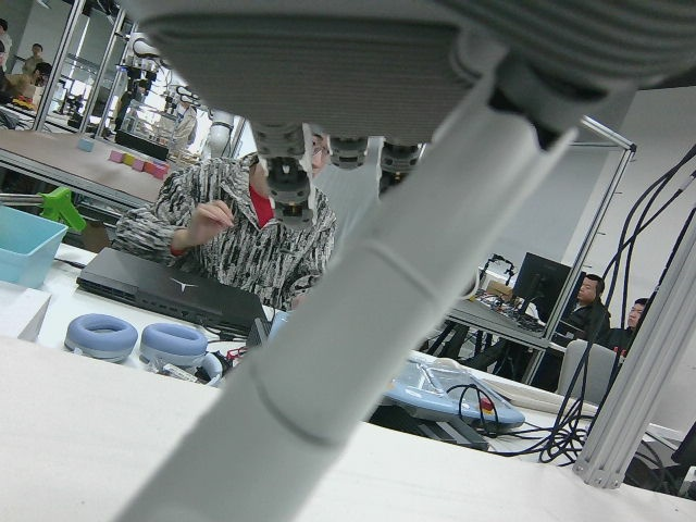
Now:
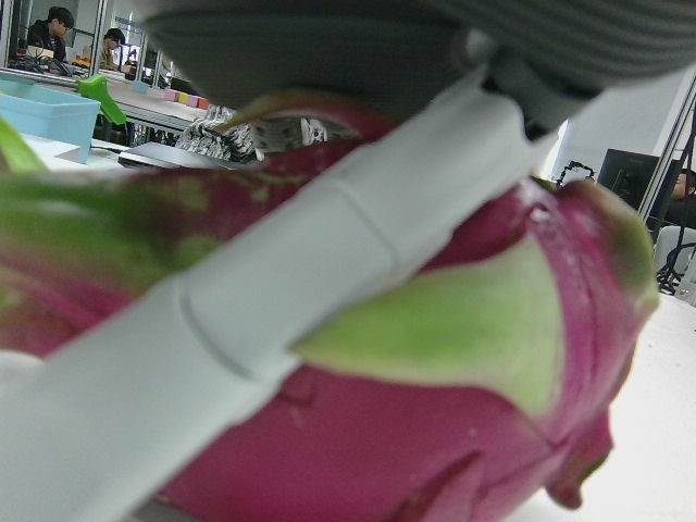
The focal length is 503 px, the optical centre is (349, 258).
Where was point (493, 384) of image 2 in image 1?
out of view
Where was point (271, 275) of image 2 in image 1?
out of view
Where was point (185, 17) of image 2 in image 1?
on the gripper
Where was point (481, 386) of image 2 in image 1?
out of view
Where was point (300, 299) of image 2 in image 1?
out of view
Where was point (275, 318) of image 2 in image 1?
out of view
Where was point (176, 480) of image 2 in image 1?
out of view
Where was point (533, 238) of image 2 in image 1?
out of view
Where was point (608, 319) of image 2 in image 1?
out of view
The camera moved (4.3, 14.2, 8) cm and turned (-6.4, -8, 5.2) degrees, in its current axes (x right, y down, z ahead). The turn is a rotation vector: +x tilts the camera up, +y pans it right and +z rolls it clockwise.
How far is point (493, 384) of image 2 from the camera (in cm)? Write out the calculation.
Same point in image 1: out of view, so can't triangulate
Depth: about 8.0 cm
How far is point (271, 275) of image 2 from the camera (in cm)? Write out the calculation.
Same point in image 1: out of view, so can't triangulate
Depth: about 6.2 cm
